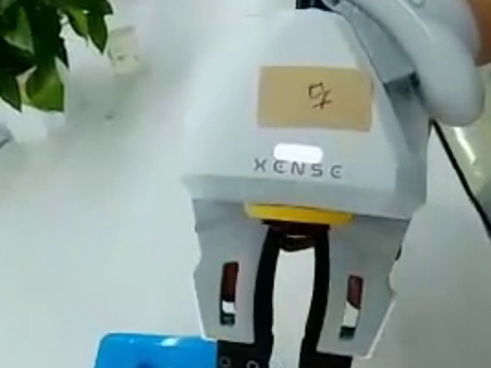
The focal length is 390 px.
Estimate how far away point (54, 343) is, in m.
0.32
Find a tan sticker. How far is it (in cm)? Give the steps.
Pixel: (296, 94)
Endpoints: (258, 94), (370, 100)
Size in pixels = √((370 - 258)² + (100 - 94)²) = 112 px
Actual size ≈ 2.5 cm
Distance from the camera = focal length · actual size / size in pixels = 390 · 2.5 / 112 = 8.7 cm
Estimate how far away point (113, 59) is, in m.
0.64
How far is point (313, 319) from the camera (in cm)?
15.7
